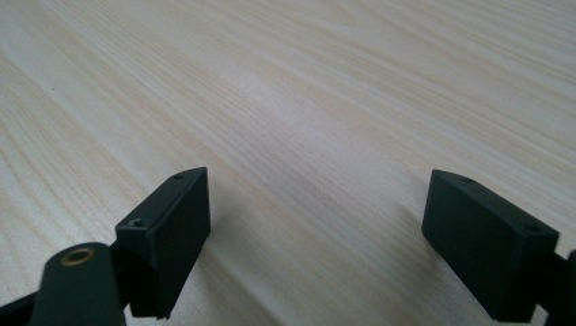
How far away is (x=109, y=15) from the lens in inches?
6.41

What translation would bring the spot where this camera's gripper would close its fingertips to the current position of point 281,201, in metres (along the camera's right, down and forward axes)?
(-0.011, 0.009, 0.004)

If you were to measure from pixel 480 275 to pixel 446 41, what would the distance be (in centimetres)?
13.0

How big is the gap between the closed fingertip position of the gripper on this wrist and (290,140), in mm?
24

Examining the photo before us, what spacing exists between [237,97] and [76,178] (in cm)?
7.6

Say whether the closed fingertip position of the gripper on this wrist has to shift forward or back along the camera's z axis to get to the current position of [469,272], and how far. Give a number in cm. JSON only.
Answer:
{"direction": "back", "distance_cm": 3.9}

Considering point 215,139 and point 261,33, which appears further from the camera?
point 261,33

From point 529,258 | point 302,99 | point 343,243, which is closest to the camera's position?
point 529,258

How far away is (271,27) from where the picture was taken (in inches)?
6.19

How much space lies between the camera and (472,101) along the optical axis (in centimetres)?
13.8

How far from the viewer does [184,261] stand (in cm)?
7.4

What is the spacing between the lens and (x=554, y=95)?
0.458 feet

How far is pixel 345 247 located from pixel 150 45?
0.461ft

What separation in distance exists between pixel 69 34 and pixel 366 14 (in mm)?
162

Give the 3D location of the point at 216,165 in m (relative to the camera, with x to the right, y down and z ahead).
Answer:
(-0.030, 0.001, 0.124)

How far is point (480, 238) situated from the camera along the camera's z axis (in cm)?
7.0

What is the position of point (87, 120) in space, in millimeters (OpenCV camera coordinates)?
(-92, -19, 134)

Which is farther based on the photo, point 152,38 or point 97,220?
point 152,38

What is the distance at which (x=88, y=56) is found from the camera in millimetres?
152

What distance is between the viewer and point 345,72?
0.146 m

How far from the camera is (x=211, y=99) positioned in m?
0.139

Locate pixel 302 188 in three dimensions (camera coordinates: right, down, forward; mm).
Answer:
(6, 10, 119)

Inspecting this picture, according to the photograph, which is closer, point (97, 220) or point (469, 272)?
point (469, 272)

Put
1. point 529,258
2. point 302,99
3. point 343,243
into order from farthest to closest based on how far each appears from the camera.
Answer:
point 302,99
point 343,243
point 529,258

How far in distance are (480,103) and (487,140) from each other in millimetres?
20

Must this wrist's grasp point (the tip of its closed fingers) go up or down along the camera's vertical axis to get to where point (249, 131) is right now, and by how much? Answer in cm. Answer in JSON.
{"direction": "up", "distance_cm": 2.1}

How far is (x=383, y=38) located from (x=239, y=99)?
84 millimetres
